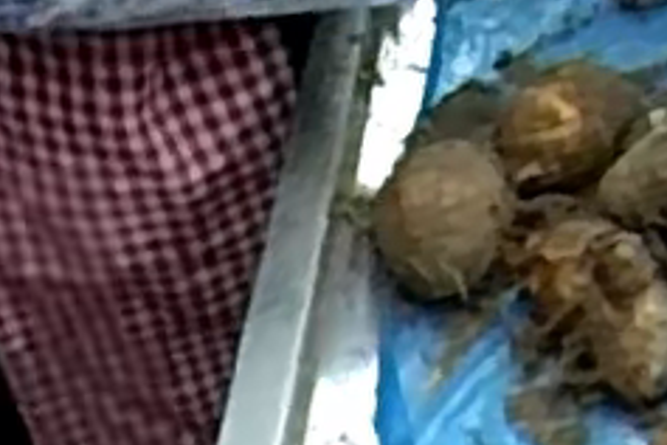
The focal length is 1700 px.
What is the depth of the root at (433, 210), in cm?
57.0
